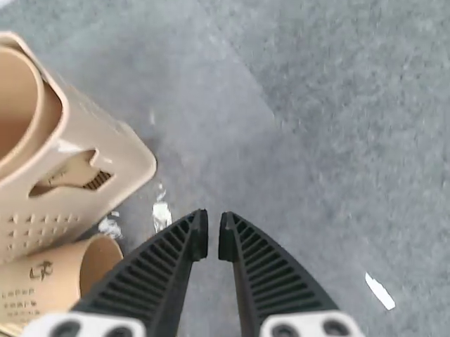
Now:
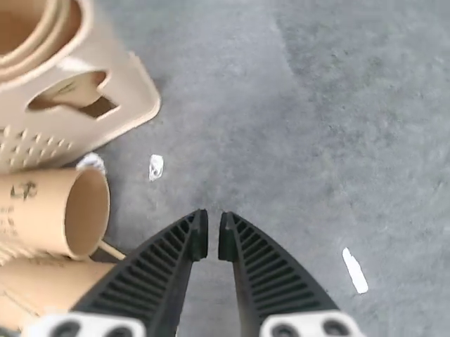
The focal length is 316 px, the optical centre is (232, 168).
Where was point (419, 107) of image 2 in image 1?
[400, 116]
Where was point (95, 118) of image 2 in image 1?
[95, 190]
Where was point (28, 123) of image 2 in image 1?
[33, 208]
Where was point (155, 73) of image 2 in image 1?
[147, 137]
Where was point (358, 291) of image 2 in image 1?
[387, 307]
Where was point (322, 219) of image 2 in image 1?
[331, 243]
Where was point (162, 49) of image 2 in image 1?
[150, 114]
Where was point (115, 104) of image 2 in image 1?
[110, 174]
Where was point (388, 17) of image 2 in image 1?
[350, 42]
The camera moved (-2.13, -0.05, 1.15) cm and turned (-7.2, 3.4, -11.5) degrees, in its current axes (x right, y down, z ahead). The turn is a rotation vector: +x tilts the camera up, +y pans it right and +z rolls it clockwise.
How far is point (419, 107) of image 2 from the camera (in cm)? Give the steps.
Same point in image 1: (400, 116)
Lens distortion: small
Without the rotation = (400, 116) rotated by (7.2, -3.4, 11.5) degrees = (391, 110)
Parallax in x = 391 - 419 = -28 px
Pixels from centre = 391 - 232 = 159 px
Depth = (focal length × move right - pixels from centre × move ahead) / parallax = (316 × (-2.13) - 159 × 1.15) / (-28) = (-673.08 - 182.85) / (-28) = -855.93 / (-28) = 30.6 cm
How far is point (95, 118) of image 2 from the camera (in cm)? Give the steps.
Same point in image 1: (95, 190)
Lens distortion: small
Without the rotation = (95, 190) rotated by (7.2, -3.4, 11.5) degrees = (74, 120)
Parallax in x = 74 - 95 = -21 px
Pixels from centre = 74 - 232 = -158 px
Depth = (focal length × move right - pixels from centre × move ahead) / parallax = (316 × (-2.13) - (-158) × 1.15) / (-21) = (-673.08 - (-181.7)) / (-21) = -491.38 / (-21) = 23.4 cm
